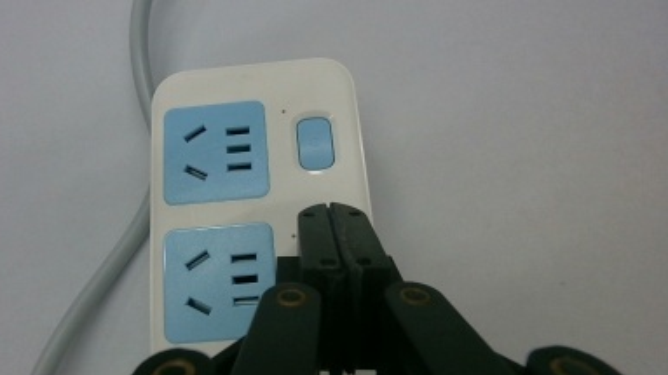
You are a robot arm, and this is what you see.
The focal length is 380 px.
### Give me the range from the camera to the blue socket at pixel column 211, row 152. [centimeters]
Roughly 12.4 cm.

### How wide do my fingers need to spread to hold the blue socket at pixel column 211, row 152, in centimeters?
Roughly 3.3 cm.

